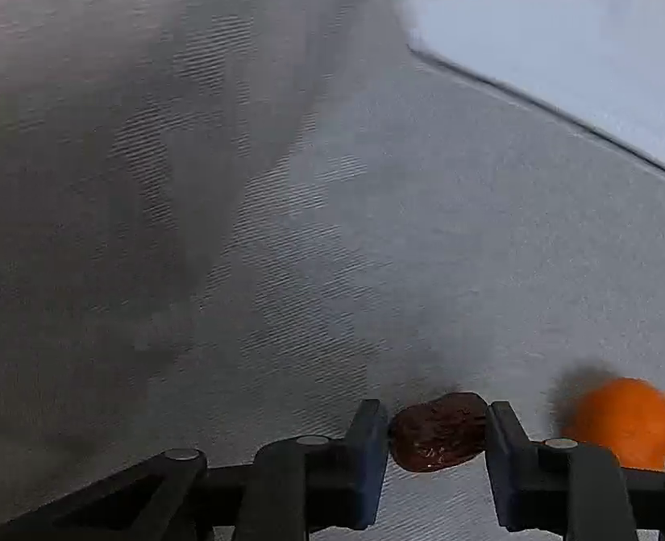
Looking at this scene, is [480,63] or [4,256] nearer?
[4,256]

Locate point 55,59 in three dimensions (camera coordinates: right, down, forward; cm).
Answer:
(-5.7, -4.1, 10.5)

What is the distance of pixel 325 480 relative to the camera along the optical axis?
10.1 centimetres

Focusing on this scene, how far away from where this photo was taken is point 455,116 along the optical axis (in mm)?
245

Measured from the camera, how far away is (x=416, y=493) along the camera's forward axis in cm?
18.5

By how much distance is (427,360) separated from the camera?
0.665 ft

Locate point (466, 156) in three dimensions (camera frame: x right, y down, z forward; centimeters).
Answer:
(5.4, -4.7, 23.7)

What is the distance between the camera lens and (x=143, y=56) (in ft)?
0.411

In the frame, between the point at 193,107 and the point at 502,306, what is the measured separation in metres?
0.129

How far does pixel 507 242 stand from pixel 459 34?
0.105m

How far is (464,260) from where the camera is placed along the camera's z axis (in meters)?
0.219

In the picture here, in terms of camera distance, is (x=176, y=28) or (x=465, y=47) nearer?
(x=176, y=28)

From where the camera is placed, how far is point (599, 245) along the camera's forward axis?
8.89 inches

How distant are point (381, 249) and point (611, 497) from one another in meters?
0.149

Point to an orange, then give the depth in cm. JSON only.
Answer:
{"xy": [622, 418], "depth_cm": 16.9}

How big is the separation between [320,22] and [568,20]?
150 mm

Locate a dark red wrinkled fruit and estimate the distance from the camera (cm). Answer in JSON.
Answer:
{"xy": [437, 431], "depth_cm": 14.5}

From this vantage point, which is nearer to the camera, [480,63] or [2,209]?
[2,209]

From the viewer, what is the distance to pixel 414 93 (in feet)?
0.805
